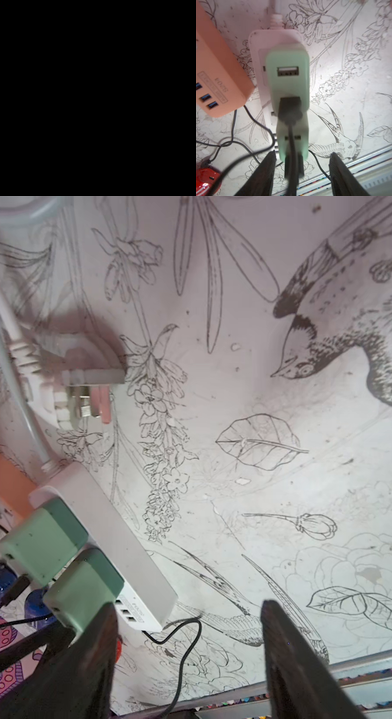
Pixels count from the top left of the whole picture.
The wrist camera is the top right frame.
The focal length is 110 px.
If the end effector should aim straight at the green adapter seen at (x=287, y=64), what in-plane move is needed? Report lengths in cm. Use a full sentence.
The lateral and vertical move bringing the gripper in line with the green adapter seen at (x=287, y=64) is 0.9 centimeters left and 7.5 centimeters up.
If the end effector should aim straight at the orange power strip seen at (x=207, y=64), what in-plane move is needed? Report lengths in cm. Use a full sentence.
The lateral and vertical move bringing the gripper in line with the orange power strip seen at (x=207, y=64) is 8.7 centimeters left and 6.7 centimeters up.
What is the projected distance from the fingertips to the orange power strip seen at (x=207, y=64) along the approach direction? Report lengths in cm. Use a full sentence.
Along the gripper's pointing direction, the orange power strip seen at (x=207, y=64) lies ahead of the fingertips by 3.9 centimeters.
